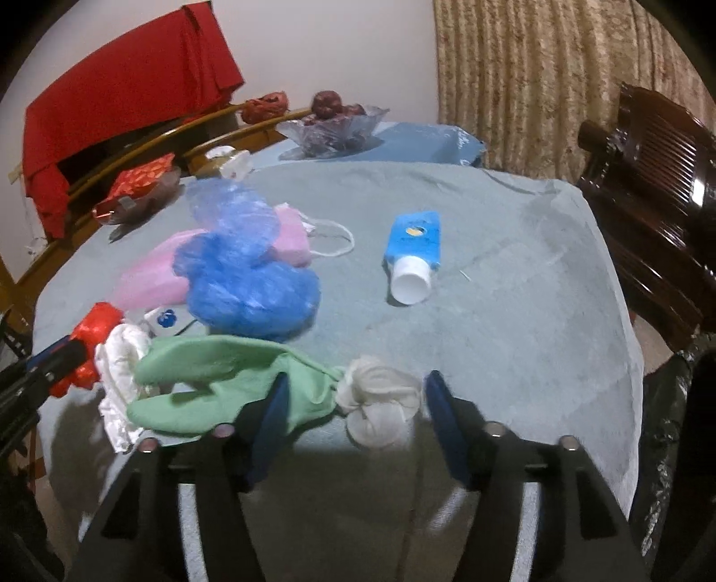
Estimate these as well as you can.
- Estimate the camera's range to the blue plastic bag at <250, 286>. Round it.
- 16 cm
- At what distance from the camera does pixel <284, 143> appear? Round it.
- 79 cm
